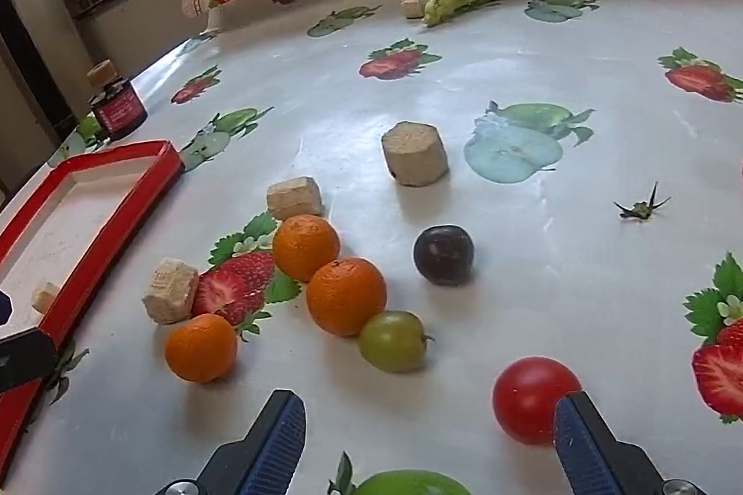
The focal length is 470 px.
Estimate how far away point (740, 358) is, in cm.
16.7
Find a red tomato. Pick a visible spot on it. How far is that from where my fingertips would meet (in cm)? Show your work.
Where the fingertips would meet: pixel (430, 406), depth ≈ 12.9 cm
Red tomato: pixel (527, 390), depth ≈ 15.6 cm
Ahead = object depth − fingertip depth = 15.6 − 12.9 = 2.7 cm
Right of the fingertips ≈ 3.3 cm
Down from the fingertips ≈ 0.2 cm
Total distance = √(ahead² + right² + down²) = √(2.7² + 3.3² + 0.2²) = 4.3 cm
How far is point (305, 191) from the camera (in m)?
0.260
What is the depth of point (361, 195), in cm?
27.8
